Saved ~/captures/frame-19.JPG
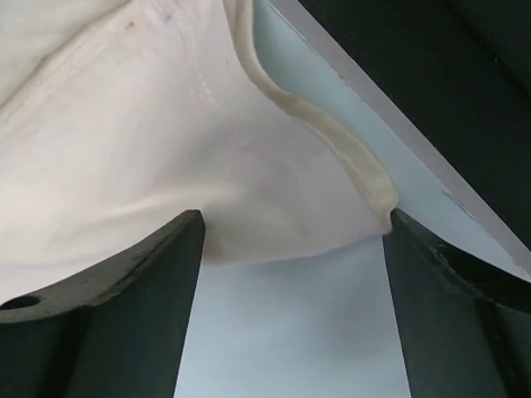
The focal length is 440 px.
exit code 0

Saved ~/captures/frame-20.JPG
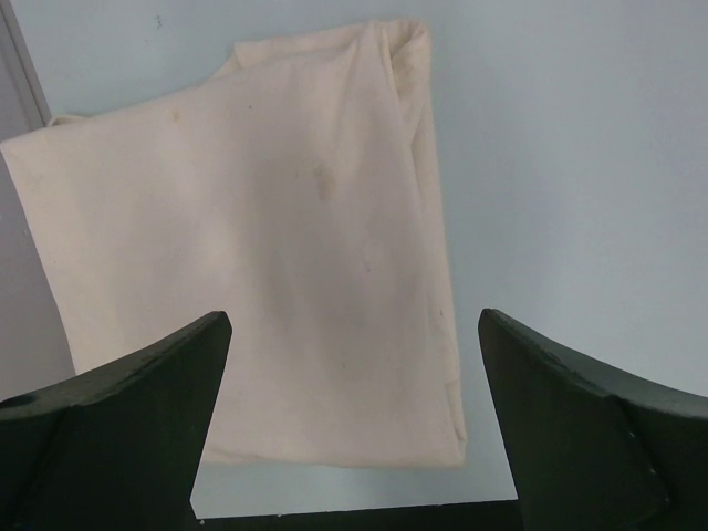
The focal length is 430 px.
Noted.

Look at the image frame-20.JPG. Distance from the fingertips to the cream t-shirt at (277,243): 10.6 centimetres.
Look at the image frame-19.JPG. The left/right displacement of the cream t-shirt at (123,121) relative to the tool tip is 5.6 centimetres left.
